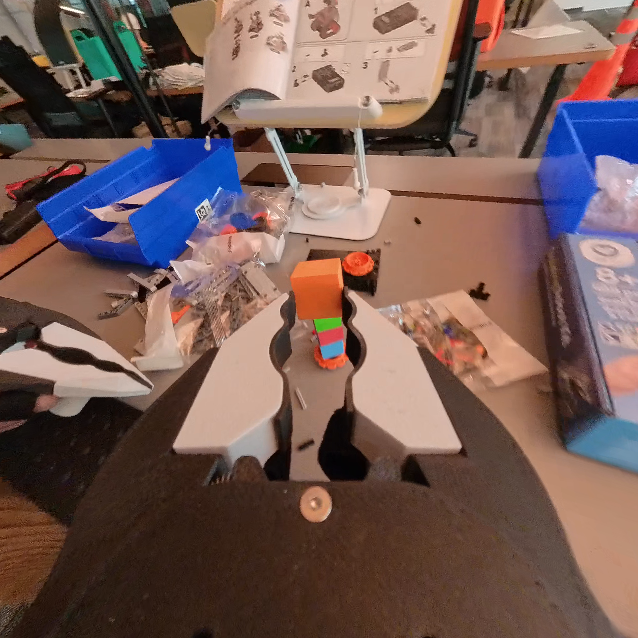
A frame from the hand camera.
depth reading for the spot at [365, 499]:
5.0 centimeters
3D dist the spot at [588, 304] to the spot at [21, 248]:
87.9 centimeters
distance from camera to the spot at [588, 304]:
24.5 centimeters
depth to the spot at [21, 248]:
52.0 centimeters
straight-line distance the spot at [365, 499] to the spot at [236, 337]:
6.8 centimeters
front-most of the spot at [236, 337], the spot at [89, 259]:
the spot at [236, 337]
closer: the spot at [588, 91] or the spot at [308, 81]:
the spot at [308, 81]
